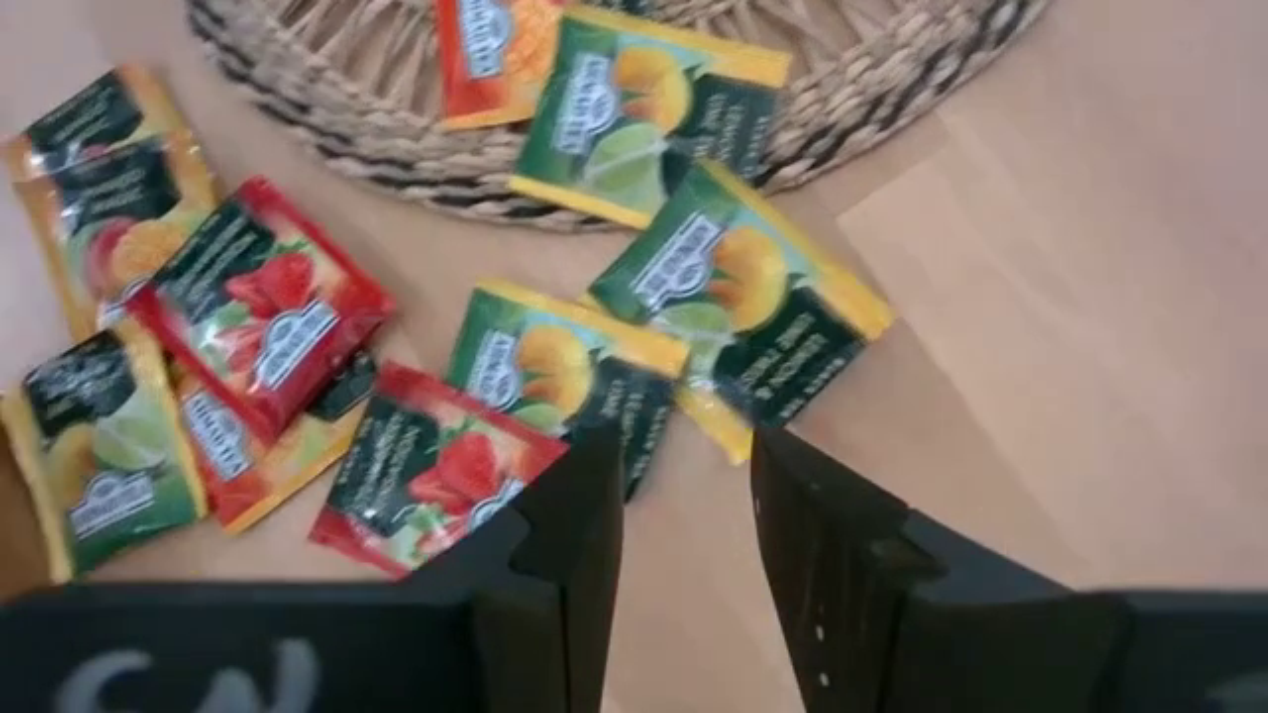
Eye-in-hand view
Query: Which is the more compact object in reality, the brand label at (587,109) or the red sachet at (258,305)? Format: JSON
Result: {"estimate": "brand label"}
Query: Up or down in the image: which way must the brand label move to reach the red sachet? Format: JSON
Result: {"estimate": "down"}
Query: Against the brand label, is the red sachet positioned right or left in this shot? Format: JSON
Result: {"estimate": "left"}
